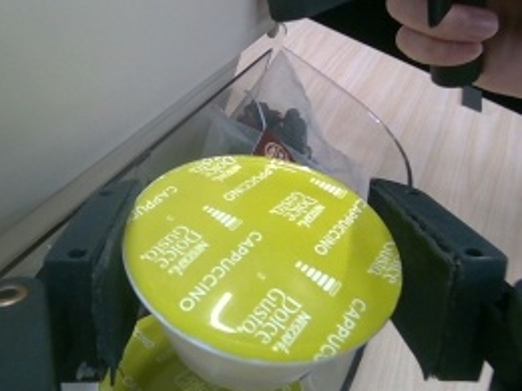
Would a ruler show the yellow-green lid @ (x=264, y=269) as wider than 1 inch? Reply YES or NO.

YES

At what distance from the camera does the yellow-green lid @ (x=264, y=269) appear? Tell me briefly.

The depth of the yellow-green lid @ (x=264, y=269) is 3 inches.

